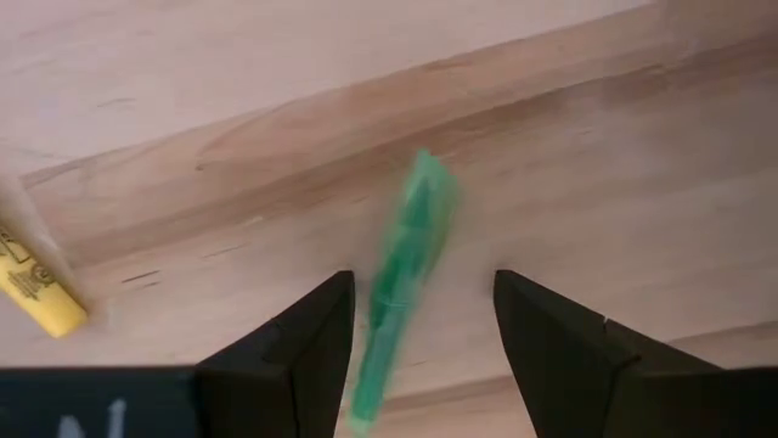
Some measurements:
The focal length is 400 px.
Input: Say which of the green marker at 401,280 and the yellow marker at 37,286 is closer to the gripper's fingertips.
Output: the green marker
